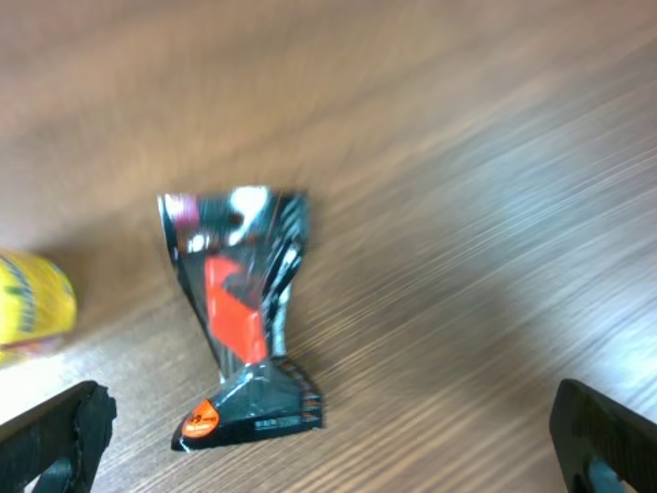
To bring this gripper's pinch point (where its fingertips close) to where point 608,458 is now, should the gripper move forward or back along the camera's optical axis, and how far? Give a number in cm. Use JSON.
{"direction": "back", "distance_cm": 2.0}

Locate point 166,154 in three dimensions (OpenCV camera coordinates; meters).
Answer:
(-0.093, -0.053, 0.256)

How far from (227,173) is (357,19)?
0.429ft

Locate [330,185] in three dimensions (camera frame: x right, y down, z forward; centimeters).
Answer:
(0.1, -3.7, 27.0)

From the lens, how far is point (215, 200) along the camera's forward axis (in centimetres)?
24.3

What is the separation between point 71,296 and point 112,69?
0.430ft

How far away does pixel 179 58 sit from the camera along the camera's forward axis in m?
0.262

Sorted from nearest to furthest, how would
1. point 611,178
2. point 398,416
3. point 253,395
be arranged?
point 253,395
point 398,416
point 611,178

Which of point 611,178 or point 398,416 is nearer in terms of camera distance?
point 398,416

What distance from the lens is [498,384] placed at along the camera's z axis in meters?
0.277

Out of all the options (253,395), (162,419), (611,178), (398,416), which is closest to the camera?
(253,395)

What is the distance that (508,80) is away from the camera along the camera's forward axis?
29.8cm

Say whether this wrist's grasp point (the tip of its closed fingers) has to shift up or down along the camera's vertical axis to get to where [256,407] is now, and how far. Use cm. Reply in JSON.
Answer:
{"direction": "down", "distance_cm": 4.6}

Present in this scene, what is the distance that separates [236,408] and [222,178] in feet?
0.418

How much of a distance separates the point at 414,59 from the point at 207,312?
0.204m

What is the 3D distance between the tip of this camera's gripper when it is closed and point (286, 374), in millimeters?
138

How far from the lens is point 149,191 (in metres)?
0.252

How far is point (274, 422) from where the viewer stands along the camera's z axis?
0.223 metres

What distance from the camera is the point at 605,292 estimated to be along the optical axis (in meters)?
0.296

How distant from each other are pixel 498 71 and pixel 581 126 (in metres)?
0.070

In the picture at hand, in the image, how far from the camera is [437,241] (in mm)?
279

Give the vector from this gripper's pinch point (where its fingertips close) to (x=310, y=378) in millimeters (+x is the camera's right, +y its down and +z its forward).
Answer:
(-10, 43, 162)

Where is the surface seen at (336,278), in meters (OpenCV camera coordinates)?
(0.005, 0.019, 0.266)

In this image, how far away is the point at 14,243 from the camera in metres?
0.238

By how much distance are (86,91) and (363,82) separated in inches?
6.41

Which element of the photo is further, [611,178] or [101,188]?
[611,178]

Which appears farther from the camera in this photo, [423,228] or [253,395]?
[423,228]
